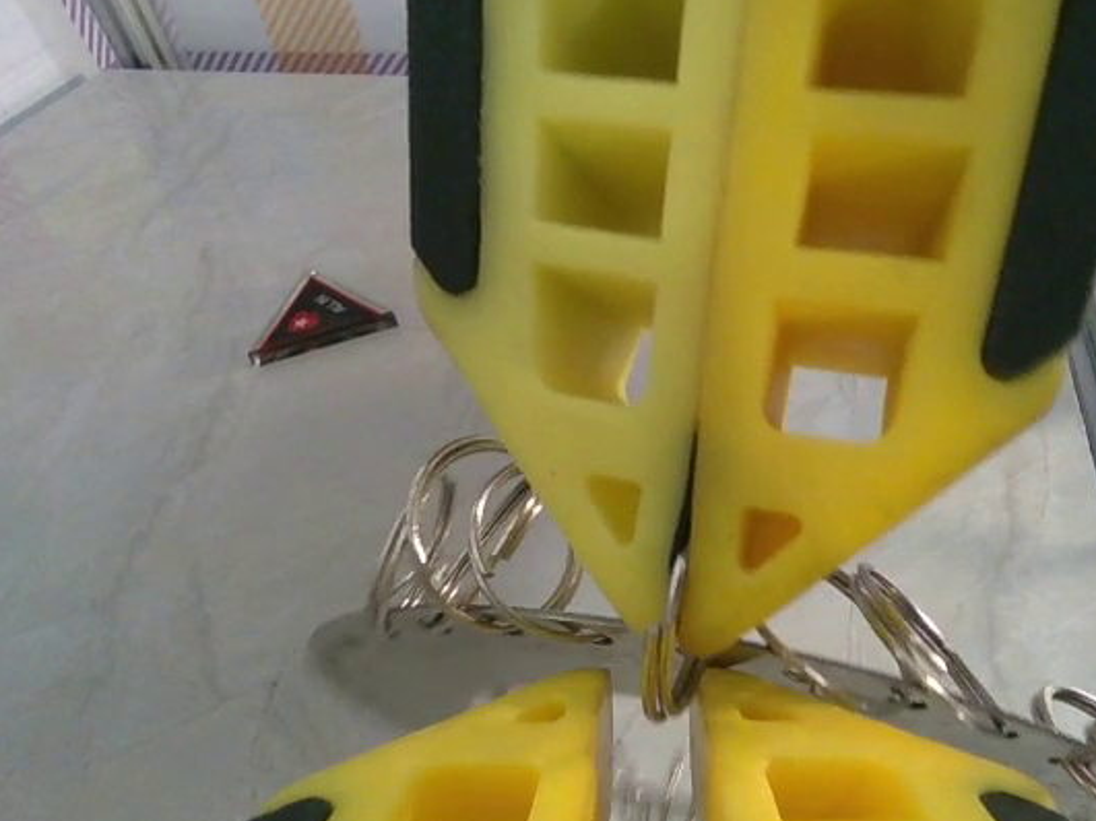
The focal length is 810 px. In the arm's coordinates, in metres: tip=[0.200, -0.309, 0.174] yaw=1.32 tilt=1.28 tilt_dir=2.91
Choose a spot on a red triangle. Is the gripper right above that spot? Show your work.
Red triangle: pixel (320, 318)
Spot straight below the gripper: (651, 715)
Gap right in the picture ≈ -0.168 m
Gap up in the picture ≈ 0.279 m
Picture right, in the arm's axes = (cos(yaw), sin(yaw)) = (cos(1.32), sin(1.32)) = (0.248, 0.969)
Picture up, in the arm's axes = (-sin(yaw), cos(yaw)) = (-0.969, 0.248)
Move = gap right × picture right + gap up × picture up = -0.168 × (0.248, 0.969) + 0.279 × (-0.969, 0.248) = (-0.312, -0.094) m
New position = tip + move = (0.200, -0.309) + (-0.312, -0.094) = (-0.112, -0.403) m
Length of the move = √((-0.312)² + (-0.094)²) = 0.326 m
Lined up (within 0.02 m)? 0.326 ≥ 0.02, so no
